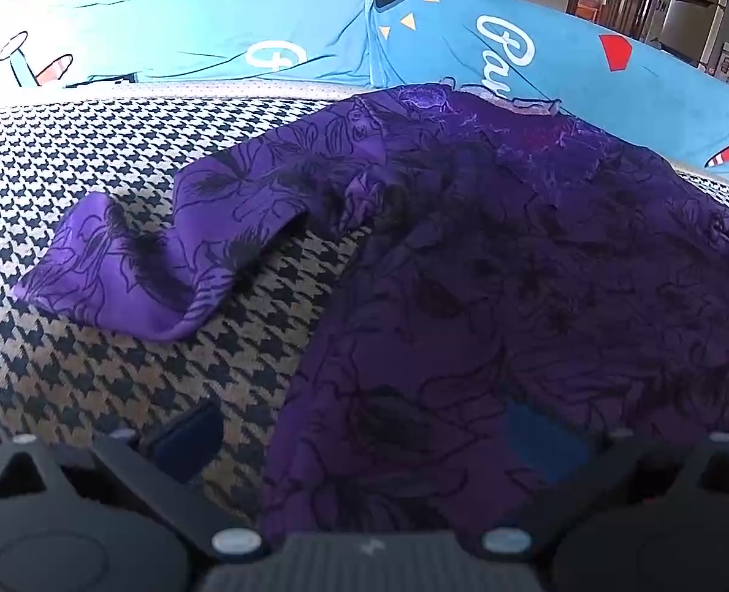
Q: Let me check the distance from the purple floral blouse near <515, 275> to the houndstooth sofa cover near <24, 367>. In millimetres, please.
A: 326 mm.
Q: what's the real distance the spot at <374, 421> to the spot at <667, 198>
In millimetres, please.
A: 442 mm.
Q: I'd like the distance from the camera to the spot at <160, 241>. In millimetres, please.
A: 294 mm.
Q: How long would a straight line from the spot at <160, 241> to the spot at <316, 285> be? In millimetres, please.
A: 115 mm.
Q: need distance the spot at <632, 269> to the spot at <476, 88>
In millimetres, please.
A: 306 mm.
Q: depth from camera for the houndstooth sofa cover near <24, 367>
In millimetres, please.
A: 206 mm.
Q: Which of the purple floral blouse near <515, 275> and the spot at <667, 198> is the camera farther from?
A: The spot at <667, 198>.
